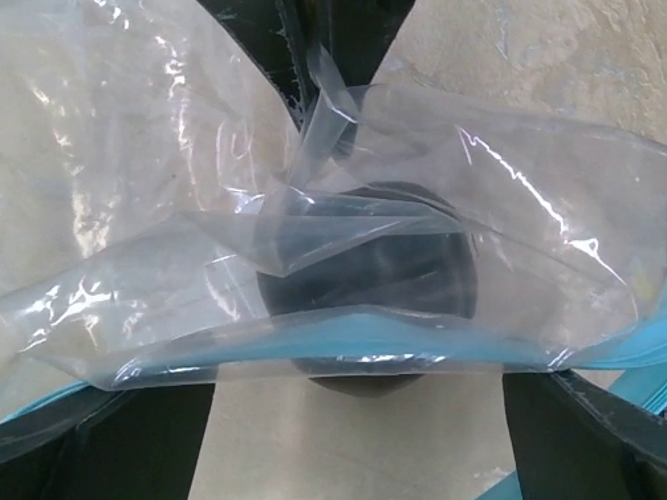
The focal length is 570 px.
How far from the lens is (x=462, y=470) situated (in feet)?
0.630

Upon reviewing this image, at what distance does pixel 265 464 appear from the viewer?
197mm

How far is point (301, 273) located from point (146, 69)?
14.0 cm

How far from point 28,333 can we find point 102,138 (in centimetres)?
7.4

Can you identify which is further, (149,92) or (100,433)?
(149,92)

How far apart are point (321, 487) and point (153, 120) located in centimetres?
14.6

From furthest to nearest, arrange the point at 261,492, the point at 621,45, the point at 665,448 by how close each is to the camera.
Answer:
the point at 621,45, the point at 261,492, the point at 665,448

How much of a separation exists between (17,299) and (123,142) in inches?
2.61

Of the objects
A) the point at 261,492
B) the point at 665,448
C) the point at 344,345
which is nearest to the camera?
the point at 665,448

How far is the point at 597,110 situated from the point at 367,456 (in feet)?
0.509

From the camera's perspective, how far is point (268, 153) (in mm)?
214

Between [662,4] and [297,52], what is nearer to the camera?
[297,52]

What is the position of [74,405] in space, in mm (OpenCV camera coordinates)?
(-44, 26, 100)

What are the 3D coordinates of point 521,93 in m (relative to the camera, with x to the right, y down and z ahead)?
(0.073, -0.061, 0.216)

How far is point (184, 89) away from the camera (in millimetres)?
221

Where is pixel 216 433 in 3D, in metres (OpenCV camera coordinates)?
(-0.040, 0.063, 0.200)

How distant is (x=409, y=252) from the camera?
0.121m

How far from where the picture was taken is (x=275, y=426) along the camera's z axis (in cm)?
19.9

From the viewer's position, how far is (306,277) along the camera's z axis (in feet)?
0.401

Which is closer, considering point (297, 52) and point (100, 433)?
point (100, 433)

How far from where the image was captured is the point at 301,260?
4.79 inches

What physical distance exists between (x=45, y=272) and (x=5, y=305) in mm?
16

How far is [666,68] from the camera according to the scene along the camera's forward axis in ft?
0.703
